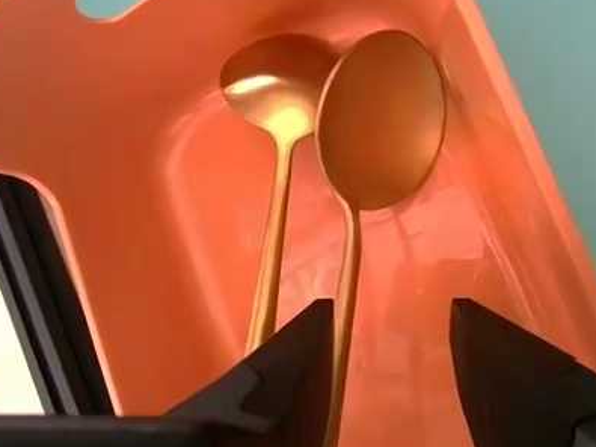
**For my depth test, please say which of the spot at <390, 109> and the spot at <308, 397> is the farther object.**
the spot at <390, 109>

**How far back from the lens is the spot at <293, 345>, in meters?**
0.080 m.

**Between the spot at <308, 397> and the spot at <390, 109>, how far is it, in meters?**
Close to 0.089 m.

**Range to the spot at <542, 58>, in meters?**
Approximately 0.164 m.

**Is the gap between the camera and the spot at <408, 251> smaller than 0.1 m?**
No.

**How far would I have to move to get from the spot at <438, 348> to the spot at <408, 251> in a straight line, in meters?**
Estimated: 0.036 m.

